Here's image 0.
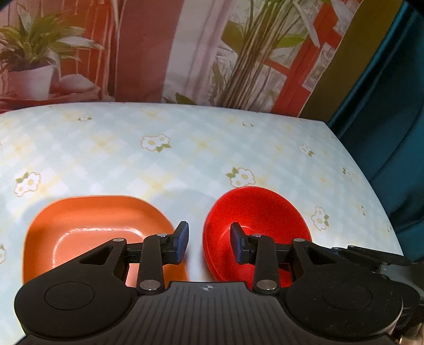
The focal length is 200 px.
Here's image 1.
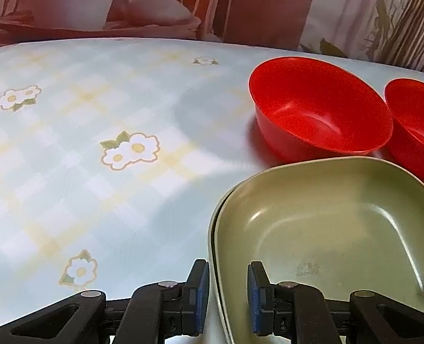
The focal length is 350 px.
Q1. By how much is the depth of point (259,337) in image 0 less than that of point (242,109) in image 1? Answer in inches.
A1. 10.7

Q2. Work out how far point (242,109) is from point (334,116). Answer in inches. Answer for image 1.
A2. 3.2

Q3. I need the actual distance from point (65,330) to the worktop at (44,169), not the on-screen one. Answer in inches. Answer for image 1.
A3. 7.7

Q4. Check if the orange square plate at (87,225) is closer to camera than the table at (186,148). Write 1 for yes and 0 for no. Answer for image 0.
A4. 1

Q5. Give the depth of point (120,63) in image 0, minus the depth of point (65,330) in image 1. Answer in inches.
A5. 10.1

